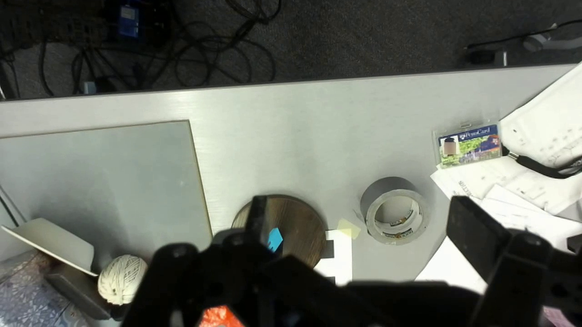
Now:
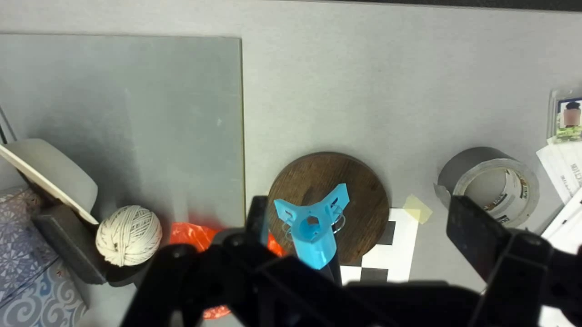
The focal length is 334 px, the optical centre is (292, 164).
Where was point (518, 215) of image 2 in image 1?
[418, 227]
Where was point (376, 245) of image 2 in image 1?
[321, 259]
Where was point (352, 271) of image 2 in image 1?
hidden
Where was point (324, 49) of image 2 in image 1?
[254, 121]
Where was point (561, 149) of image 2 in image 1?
[448, 171]
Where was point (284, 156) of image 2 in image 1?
[237, 202]
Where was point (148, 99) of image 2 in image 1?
[123, 173]
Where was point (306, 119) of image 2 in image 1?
[250, 173]
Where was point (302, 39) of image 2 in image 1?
[236, 115]
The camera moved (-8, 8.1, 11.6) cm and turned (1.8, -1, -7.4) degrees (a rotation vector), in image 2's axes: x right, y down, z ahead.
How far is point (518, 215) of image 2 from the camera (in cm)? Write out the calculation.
Same point in image 1: (418, 227)
Lens distortion: small
Corrected for the turn = (418, 227) rotated by (-1.8, 1, 7.4) degrees = (416, 255)
Shift in x = 416 - 518 = -102 px
Pixels from centre = 416 - 292 = 124 px
Depth = (focal length * move right - pixels from centre * move ahead) / shift = (334 * (-8) - 124 * 11.6) / (-102) = (-2672 - 1438.4) / (-102) = -4110.4 / (-102) = 40.3 cm
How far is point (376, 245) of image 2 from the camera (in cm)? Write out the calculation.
Same point in image 1: (321, 259)
Lens distortion: small
Corrected for the turn = (321, 259) rotated by (-1.8, 1, 7.4) degrees = (314, 274)
Shift in x = 314 - 376 = -62 px
Pixels from centre = 314 - 292 = 22 px
Depth = (focal length * move right - pixels from centre * move ahead) / shift = (334 * (-8) - 22 * 11.6) / (-62) = (-2672 - 255.2) / (-62) = -2927.2 / (-62) = 47.2 cm
